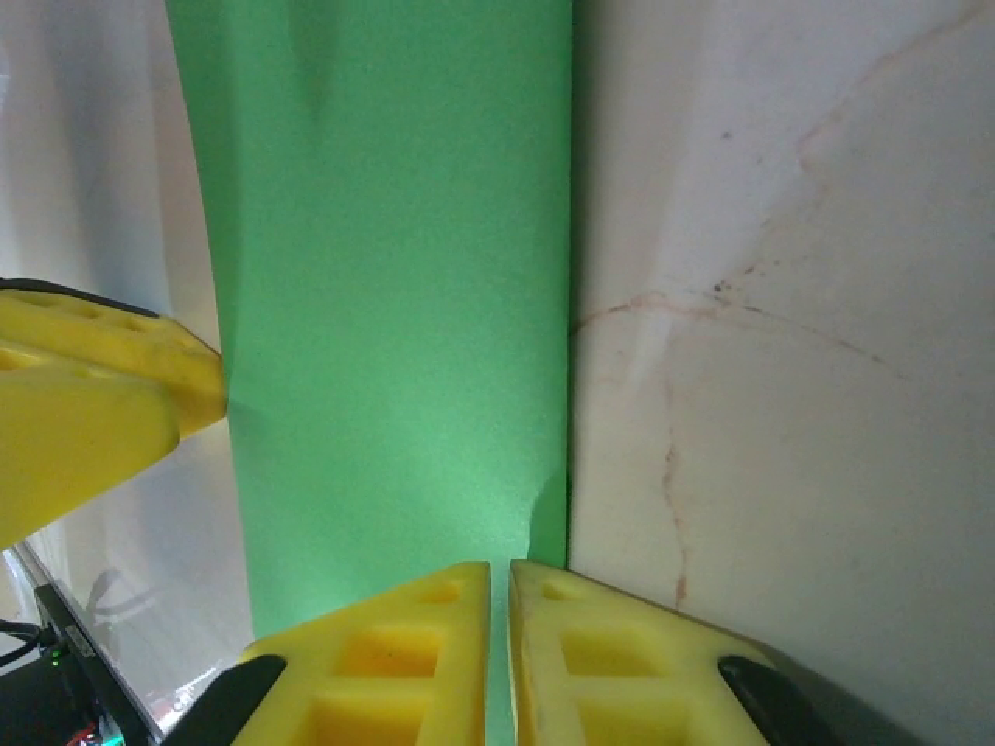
distance from fingertips to the green sheet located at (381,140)	71 mm
